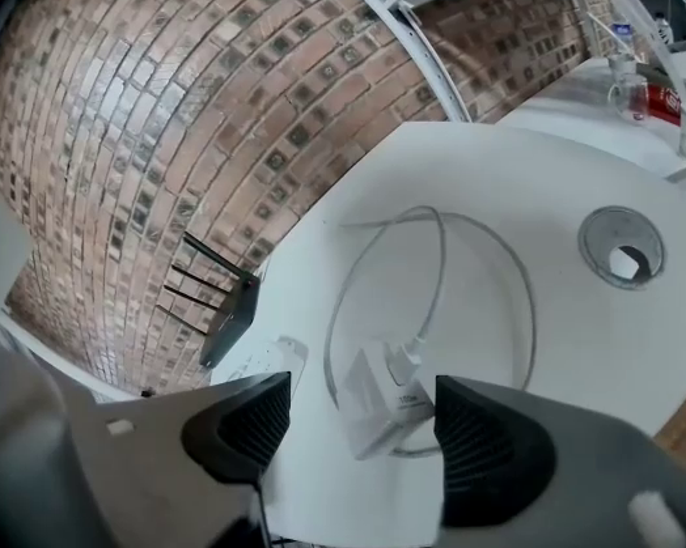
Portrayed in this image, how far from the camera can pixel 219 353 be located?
439 mm

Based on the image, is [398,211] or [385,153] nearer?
[398,211]

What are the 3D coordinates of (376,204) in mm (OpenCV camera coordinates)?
(49, -104, 284)

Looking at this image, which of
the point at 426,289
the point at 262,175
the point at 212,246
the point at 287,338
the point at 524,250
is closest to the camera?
the point at 524,250

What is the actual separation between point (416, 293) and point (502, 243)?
7.9 cm

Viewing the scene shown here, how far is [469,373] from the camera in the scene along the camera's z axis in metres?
0.096

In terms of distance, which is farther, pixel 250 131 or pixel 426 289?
pixel 250 131

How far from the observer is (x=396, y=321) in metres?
0.158

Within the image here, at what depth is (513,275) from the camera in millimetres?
104

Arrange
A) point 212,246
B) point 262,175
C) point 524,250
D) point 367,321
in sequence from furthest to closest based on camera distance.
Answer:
1. point 212,246
2. point 262,175
3. point 367,321
4. point 524,250

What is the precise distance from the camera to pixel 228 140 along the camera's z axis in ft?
1.271

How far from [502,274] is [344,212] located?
0.283 meters

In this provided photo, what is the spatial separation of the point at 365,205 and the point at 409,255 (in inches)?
6.02

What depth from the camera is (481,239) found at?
137 mm

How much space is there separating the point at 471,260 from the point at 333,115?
1.506 feet

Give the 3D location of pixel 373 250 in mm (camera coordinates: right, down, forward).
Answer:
(36, -28, 231)

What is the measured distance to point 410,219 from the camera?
21.2 centimetres

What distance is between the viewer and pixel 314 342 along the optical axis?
220 mm

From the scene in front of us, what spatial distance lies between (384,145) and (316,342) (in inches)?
17.29

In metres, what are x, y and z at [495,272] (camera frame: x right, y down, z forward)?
(0.106, -0.002, 0.115)

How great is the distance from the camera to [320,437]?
143 mm

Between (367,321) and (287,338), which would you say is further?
(287,338)

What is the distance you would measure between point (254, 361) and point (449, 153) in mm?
431
